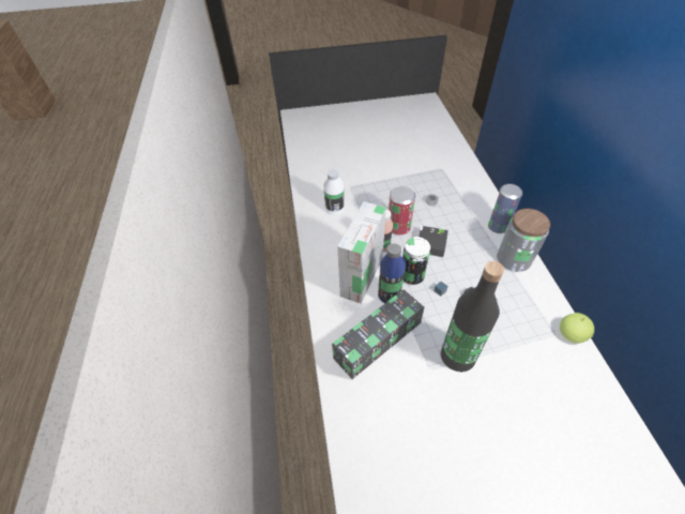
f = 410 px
Input: Can you see whether the box @ (377, 333) or the spot at (306, 269) is farther from the camera?
Output: The spot at (306, 269).
Input: Tell me how far into the scene the jar @ (522, 240) sits, measured from the camera. Answer in m.
Output: 0.937 m.
Input: If I'm looking through this camera, how far away is the spot at (233, 494)? Answer in m.
Output: 0.752 m.
Input: Estimate the true distance between the bottle @ (472, 321) and the box @ (377, 333). Answer in m.
Output: 0.206 m.
Input: Which has the larger depth value, the bottle @ (472, 321) or the spot at (443, 254)?
Output: The spot at (443, 254).
Input: From the camera, how far is the spot at (517, 258)? Answer in m.
Output: 0.982 m.
